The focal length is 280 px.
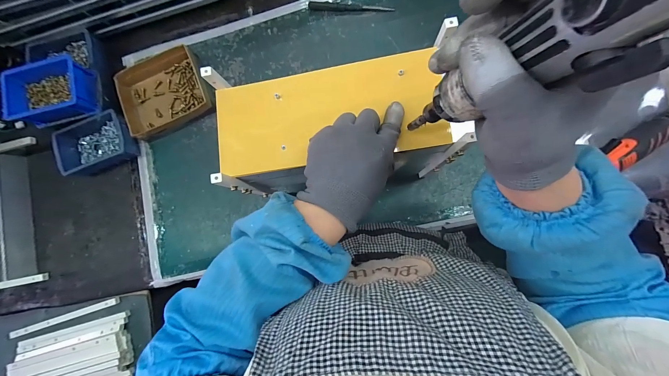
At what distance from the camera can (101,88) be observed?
1.847ft

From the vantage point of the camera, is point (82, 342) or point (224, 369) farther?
point (82, 342)

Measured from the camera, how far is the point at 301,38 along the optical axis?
573 mm

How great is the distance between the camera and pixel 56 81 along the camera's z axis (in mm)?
556

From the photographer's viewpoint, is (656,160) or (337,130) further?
(656,160)

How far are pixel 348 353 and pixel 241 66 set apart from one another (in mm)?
568

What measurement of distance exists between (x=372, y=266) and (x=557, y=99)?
0.240m

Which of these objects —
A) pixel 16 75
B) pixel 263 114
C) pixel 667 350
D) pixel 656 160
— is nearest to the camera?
pixel 667 350

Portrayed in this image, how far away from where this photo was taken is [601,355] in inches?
8.03

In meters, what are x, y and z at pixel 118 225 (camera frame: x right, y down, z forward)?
(-0.467, 0.081, 0.608)

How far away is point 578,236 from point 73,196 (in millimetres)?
855

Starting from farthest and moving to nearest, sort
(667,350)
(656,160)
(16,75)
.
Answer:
1. (16,75)
2. (656,160)
3. (667,350)

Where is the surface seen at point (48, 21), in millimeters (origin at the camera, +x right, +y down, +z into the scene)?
(-594, -346, 584)

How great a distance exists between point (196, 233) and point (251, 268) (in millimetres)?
355

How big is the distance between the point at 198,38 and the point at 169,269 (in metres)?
0.497

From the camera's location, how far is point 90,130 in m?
0.602

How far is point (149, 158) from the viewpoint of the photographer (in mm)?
589

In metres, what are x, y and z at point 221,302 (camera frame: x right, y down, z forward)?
(-0.102, 0.103, 0.253)

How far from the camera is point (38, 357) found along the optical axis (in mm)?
569

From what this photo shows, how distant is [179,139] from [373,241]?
44.8 centimetres

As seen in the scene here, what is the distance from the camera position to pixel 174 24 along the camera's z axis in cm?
58.8

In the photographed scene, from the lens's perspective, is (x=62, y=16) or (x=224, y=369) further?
(x=62, y=16)

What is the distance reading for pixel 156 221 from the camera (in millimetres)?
568
